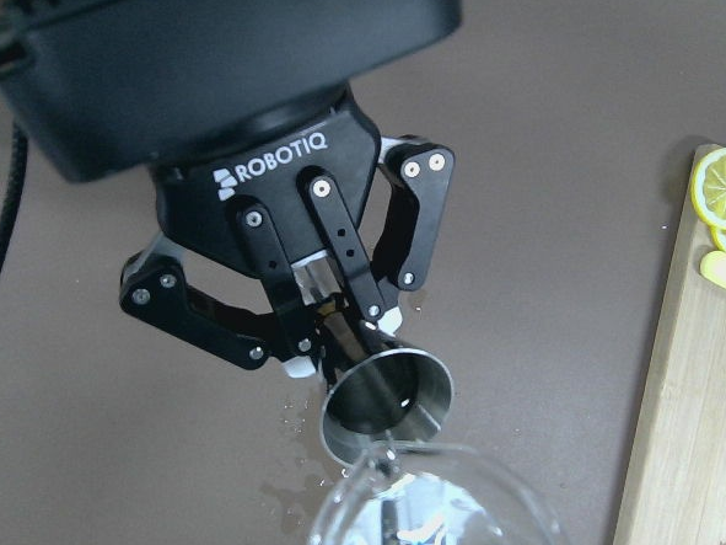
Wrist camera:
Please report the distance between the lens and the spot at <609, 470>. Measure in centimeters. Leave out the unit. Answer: 43.9
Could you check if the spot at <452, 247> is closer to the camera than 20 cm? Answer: no
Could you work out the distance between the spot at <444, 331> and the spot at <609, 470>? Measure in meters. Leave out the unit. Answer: 0.182
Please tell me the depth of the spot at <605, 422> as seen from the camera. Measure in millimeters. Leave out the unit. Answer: 434
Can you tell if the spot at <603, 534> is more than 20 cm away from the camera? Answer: yes
